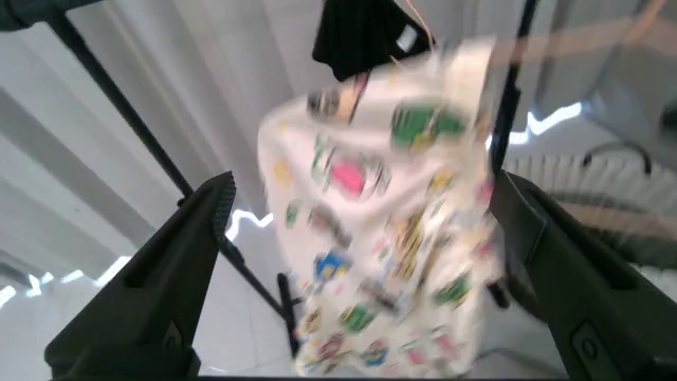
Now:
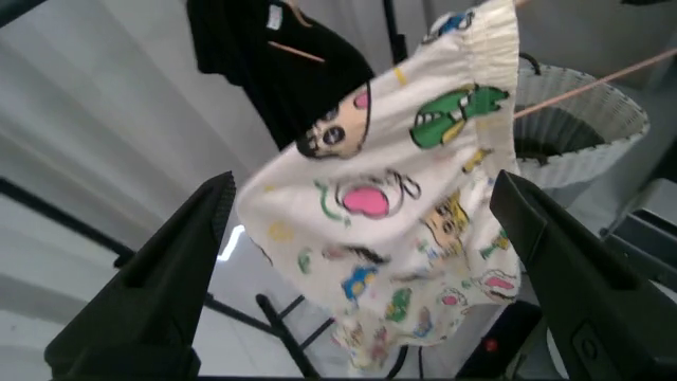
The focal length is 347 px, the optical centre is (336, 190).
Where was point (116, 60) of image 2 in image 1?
[244, 21]
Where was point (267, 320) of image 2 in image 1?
[280, 300]
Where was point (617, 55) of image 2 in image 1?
out of view
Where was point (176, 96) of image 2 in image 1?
[280, 69]
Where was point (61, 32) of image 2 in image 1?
out of view
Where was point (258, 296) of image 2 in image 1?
[279, 275]
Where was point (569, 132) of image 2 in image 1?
[657, 247]
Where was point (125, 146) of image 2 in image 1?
[220, 97]
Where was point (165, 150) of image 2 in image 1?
[252, 113]
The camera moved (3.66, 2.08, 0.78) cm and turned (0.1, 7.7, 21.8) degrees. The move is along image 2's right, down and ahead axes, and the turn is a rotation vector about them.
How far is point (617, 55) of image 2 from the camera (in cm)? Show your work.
Match in image 1: out of view, so can't triangulate
Depth by eye: about 137.8 cm
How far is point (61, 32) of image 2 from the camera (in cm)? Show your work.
Match in image 1: out of view, so can't triangulate
Depth by eye: about 76.6 cm
